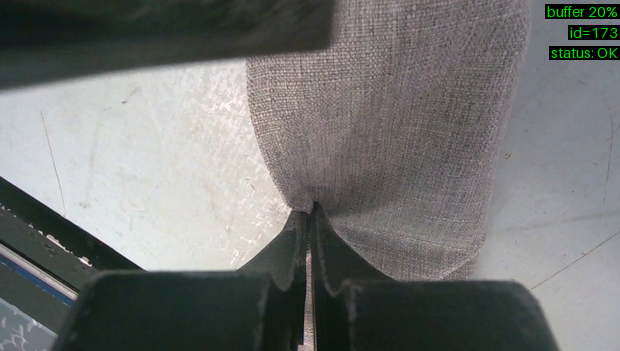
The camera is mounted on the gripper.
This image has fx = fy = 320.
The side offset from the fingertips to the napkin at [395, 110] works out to 3.3 centimetres right.
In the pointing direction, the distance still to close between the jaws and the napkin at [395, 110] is 1.5 centimetres.
